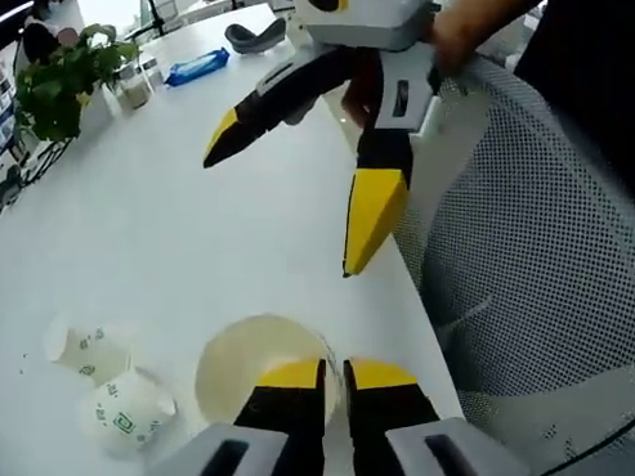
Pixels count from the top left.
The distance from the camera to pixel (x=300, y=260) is 0.264 meters.
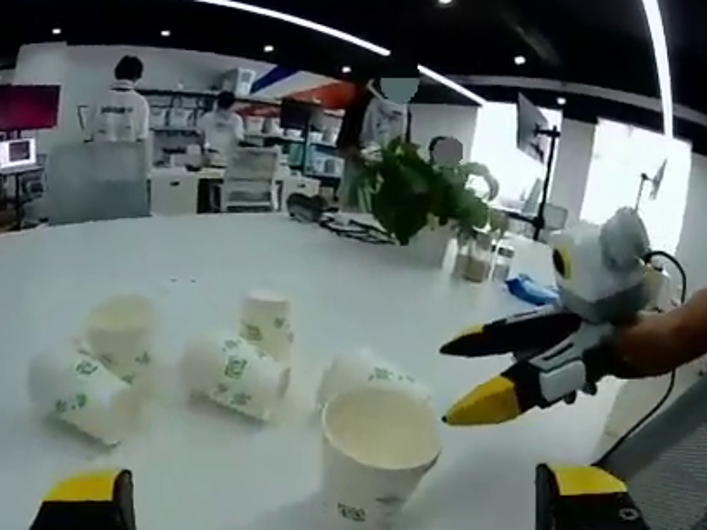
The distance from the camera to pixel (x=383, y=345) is 0.480 meters.
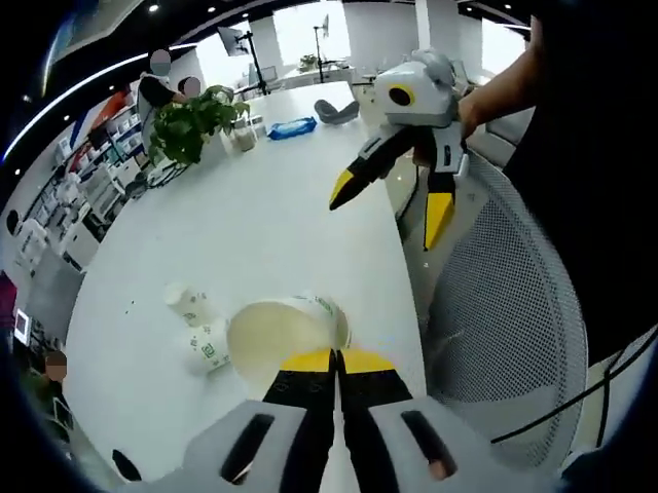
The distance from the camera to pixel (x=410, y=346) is 0.248 meters.
